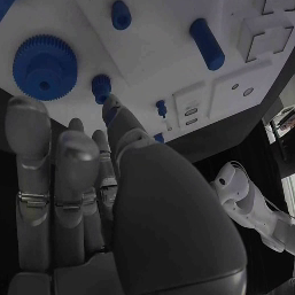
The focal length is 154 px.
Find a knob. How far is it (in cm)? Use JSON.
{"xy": [45, 69], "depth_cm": 10.5}
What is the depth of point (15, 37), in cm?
8.8
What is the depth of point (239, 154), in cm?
135.9
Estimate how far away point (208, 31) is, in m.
0.10
